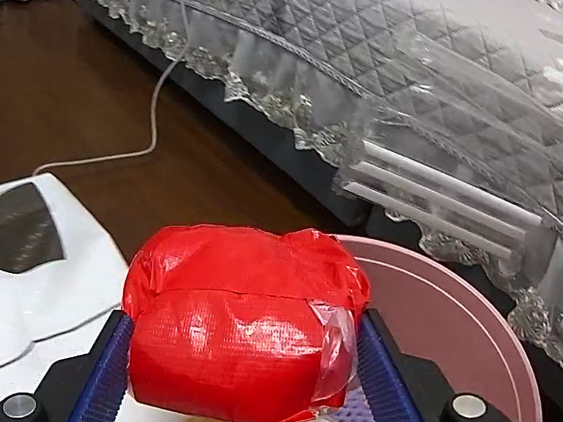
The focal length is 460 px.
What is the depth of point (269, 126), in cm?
76.7
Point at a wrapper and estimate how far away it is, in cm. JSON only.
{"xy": [439, 180], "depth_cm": 50.6}
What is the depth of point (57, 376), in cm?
8.5
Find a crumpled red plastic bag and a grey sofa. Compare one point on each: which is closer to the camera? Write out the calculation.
Crumpled red plastic bag: at (240, 324), depth ≈ 11.0 cm
Grey sofa: at (395, 18), depth ≈ 49.1 cm
Comparison: 11.0 < 49.1
Closer: crumpled red plastic bag
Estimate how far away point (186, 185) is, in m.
0.82
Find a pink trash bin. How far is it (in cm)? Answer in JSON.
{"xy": [476, 313], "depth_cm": 30.6}
